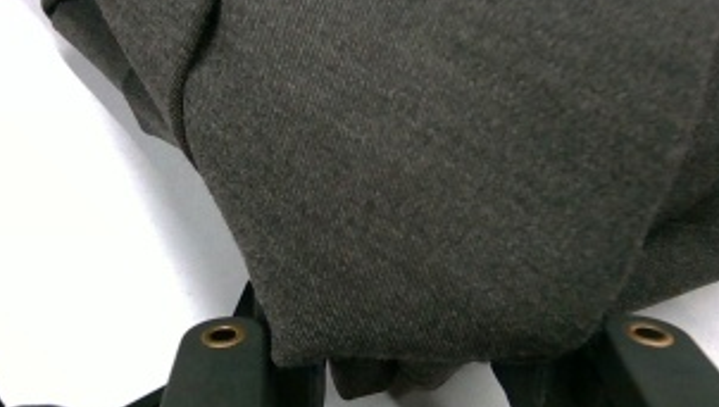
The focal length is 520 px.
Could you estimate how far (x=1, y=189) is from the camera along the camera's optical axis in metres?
0.14

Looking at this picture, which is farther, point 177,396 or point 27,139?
point 27,139

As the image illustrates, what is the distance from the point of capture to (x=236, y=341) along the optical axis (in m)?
0.07

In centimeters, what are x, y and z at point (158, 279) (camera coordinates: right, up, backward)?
(-5.0, -1.9, -12.8)

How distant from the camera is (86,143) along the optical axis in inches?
5.85

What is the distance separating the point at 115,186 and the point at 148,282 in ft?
0.10

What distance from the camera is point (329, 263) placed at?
6.8 cm

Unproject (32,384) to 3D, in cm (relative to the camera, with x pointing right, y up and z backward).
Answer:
(-7.4, -4.1, -11.5)

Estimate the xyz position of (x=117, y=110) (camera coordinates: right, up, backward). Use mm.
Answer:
(-72, 28, -155)

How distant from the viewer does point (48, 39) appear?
0.561ft

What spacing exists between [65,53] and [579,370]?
0.17m

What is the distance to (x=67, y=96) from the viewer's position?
0.16 m

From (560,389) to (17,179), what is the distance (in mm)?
145

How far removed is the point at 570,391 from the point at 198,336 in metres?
0.05

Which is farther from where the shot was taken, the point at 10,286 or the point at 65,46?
the point at 65,46

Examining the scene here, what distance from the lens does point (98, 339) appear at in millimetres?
120

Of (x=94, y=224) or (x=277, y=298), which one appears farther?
(x=94, y=224)

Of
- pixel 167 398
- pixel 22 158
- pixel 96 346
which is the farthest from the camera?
pixel 22 158

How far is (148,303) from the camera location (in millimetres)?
124

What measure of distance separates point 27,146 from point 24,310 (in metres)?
0.05

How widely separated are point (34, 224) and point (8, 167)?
0.02 meters

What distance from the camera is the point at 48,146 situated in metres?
0.15

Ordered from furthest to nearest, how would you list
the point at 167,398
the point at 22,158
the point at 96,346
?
the point at 22,158
the point at 96,346
the point at 167,398
